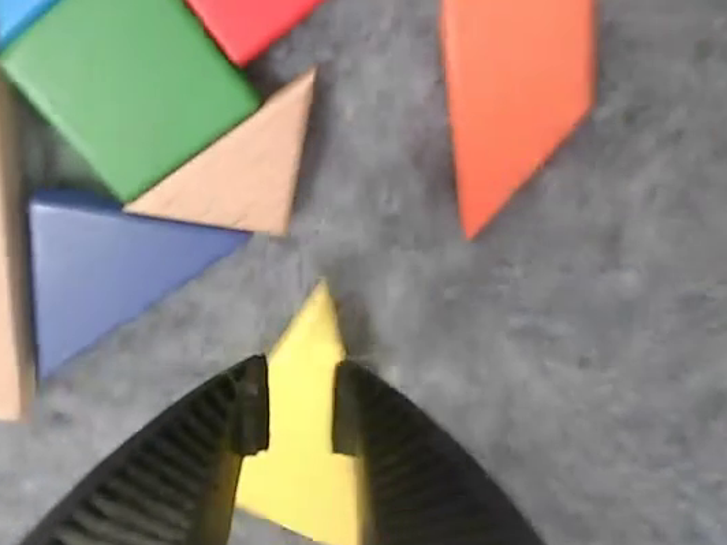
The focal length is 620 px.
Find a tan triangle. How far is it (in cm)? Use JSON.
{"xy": [238, 183], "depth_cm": 13.1}
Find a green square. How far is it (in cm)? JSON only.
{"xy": [116, 66], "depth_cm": 12.0}
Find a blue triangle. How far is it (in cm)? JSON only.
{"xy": [104, 264], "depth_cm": 14.3}
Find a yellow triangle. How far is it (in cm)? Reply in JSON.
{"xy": [295, 484], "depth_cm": 17.3}
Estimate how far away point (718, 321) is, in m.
0.149
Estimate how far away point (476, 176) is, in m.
0.131
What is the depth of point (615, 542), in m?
0.183
